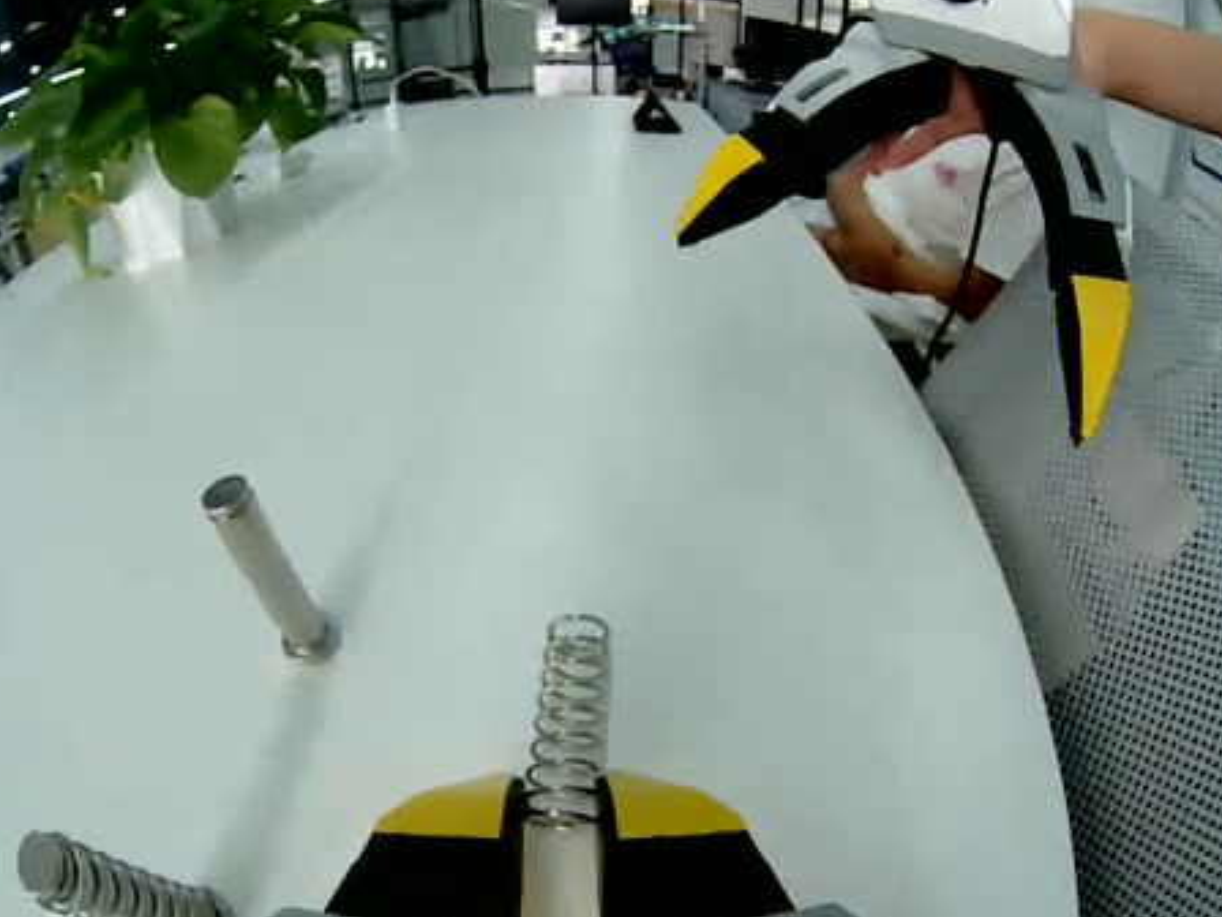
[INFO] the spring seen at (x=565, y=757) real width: 1.6 cm.
